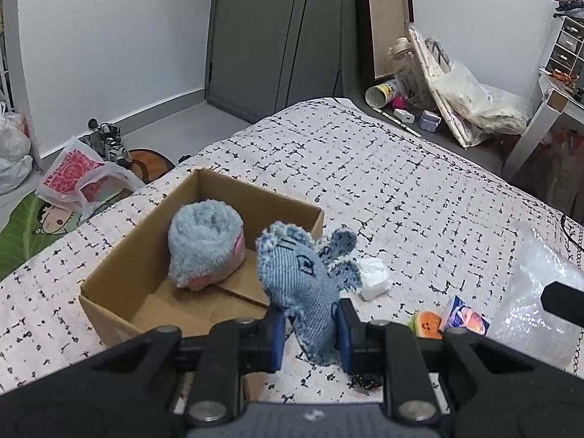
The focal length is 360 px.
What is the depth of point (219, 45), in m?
1.535
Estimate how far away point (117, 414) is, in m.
0.052
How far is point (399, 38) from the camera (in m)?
0.987
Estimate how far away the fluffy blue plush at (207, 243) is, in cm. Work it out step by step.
True size ≈ 6.8 cm
Opposite edges: (168, 243), (236, 243)
Apparent size = 236 - 168 = 68 px
Depth = focal length * true size / apparent size = 360 * 6.8 / 68 = 36.0 cm
